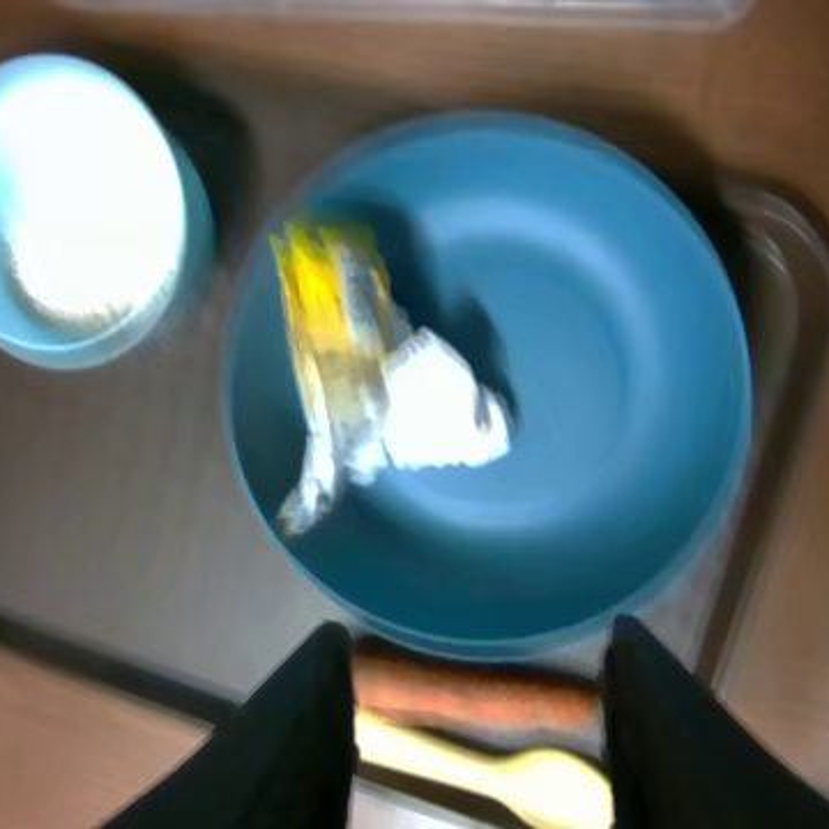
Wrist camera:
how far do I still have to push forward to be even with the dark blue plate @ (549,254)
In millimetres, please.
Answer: 243 mm
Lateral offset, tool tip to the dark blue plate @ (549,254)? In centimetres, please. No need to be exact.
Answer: 3 cm to the right
